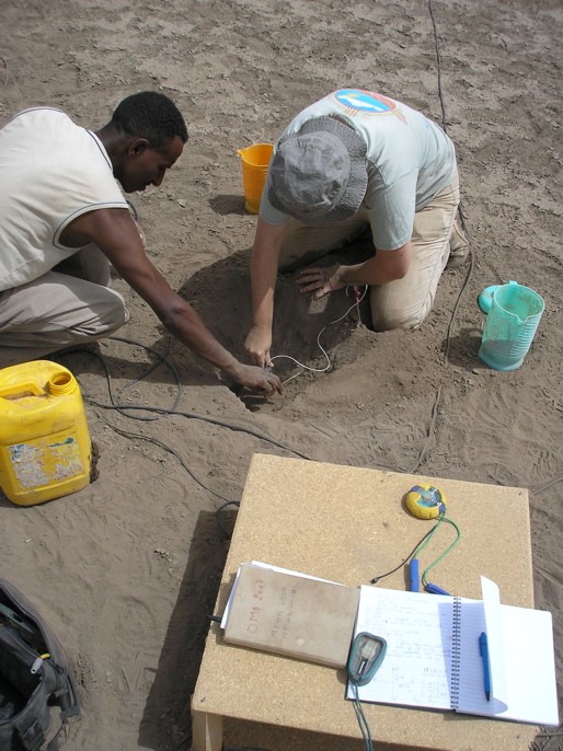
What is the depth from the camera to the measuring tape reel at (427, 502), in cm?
225.8
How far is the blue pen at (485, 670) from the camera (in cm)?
184.9
